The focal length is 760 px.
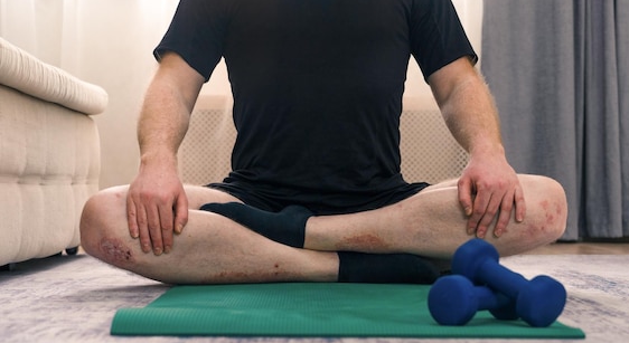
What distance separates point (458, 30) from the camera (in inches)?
59.5

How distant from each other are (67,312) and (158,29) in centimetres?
185

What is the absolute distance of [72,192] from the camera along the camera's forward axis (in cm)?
193

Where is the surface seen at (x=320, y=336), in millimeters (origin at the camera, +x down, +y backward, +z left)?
(185, -844, -7)

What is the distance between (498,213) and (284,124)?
16.9 inches

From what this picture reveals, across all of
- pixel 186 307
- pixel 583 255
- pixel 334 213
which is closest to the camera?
pixel 186 307

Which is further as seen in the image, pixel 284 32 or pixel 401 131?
pixel 401 131

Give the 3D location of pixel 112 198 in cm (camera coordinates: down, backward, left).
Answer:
(5, -128, 34)

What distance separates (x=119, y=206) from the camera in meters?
1.27

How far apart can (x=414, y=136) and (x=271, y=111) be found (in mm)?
1315

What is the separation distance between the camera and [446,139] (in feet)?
8.85

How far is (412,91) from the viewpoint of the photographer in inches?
108

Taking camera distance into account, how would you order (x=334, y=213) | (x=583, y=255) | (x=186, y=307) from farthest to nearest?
1. (x=583, y=255)
2. (x=334, y=213)
3. (x=186, y=307)

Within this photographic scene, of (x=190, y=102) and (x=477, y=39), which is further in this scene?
(x=477, y=39)

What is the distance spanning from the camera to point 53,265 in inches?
71.4

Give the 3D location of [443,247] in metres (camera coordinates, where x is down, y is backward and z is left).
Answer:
(0.13, -1.32, -0.23)

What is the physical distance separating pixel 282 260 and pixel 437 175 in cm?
150

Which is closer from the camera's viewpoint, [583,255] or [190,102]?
[190,102]

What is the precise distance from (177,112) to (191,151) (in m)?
1.33

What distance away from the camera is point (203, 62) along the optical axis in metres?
1.46

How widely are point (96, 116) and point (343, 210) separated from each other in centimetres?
163

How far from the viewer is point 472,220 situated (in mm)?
1289

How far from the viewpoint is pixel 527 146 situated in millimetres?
2763
